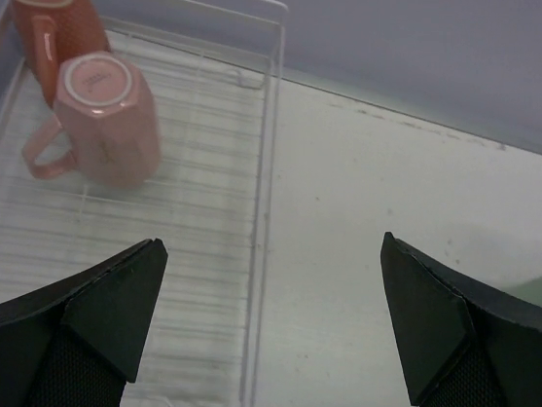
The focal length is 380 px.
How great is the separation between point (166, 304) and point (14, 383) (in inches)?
12.89

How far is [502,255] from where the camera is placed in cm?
49.2

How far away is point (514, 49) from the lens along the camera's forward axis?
1.518 ft

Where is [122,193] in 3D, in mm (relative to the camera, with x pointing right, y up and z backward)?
(-163, 11, -424)

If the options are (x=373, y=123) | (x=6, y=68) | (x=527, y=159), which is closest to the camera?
(x=6, y=68)

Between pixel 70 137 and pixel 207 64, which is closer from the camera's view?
pixel 70 137

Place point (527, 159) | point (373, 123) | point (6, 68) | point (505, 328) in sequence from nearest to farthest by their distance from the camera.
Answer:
point (505, 328), point (6, 68), point (373, 123), point (527, 159)

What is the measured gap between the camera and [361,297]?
433 millimetres

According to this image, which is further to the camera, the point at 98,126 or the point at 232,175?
the point at 232,175

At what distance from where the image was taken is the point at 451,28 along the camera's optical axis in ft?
1.484

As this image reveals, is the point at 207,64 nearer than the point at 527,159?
Yes

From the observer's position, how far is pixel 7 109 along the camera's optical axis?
433 millimetres

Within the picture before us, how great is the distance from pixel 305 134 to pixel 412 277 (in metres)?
0.404

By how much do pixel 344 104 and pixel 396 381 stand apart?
1.179 feet

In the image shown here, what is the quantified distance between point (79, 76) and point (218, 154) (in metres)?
0.195

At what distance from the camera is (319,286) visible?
16.85 inches

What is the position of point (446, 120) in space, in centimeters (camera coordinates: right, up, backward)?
(27.0, 12.8, -57.0)

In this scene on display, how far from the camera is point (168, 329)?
0.382 meters

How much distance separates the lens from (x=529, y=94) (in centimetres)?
52.6

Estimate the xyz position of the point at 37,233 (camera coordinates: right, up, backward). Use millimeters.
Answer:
(-236, -30, -392)

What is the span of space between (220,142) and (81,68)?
19.7 centimetres

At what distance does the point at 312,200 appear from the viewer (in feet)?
1.532

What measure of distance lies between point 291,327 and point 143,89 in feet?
0.899
